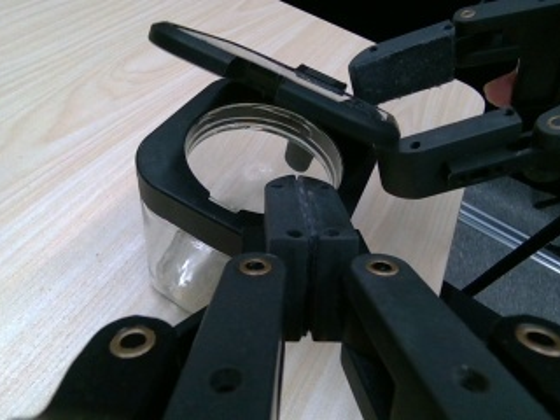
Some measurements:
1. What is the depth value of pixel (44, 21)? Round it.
~29 cm
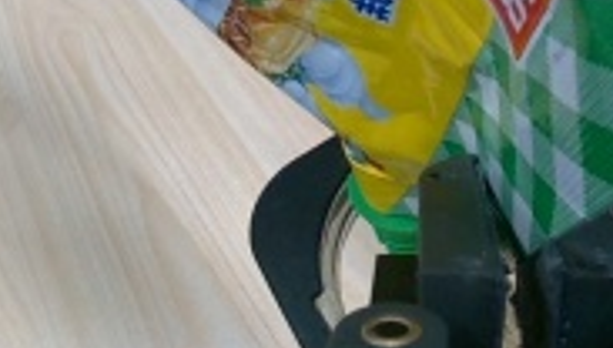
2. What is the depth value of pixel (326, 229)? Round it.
~14 cm
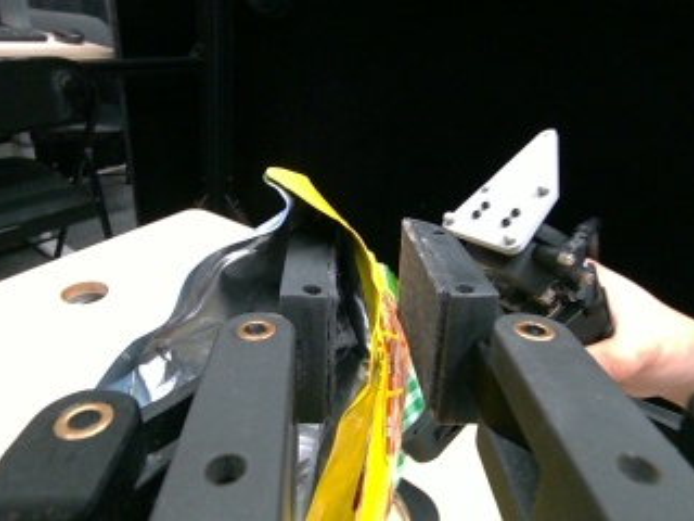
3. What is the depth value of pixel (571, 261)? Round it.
~21 cm
